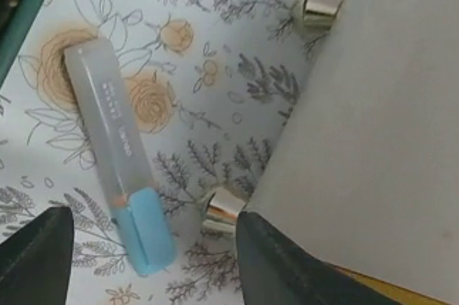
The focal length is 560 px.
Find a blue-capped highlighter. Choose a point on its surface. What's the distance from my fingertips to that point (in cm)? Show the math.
Where the fingertips would meet: pixel (152, 224), depth ≈ 14.9 cm
Blue-capped highlighter: pixel (115, 151), depth ≈ 26.0 cm
Ahead = object depth − fingertip depth = 26.0 − 14.9 = 11.1 cm
Right of the fingertips ≈ -1.8 cm
Down from the fingertips ≈ -2.1 cm
Straight-line distance = √(ahead² + right² + down²) = √(11.1² + (-1.8)² + (-2.1)²) = 11.4 cm
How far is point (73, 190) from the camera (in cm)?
26.8
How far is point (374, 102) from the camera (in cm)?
18.9
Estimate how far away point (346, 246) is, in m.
0.168
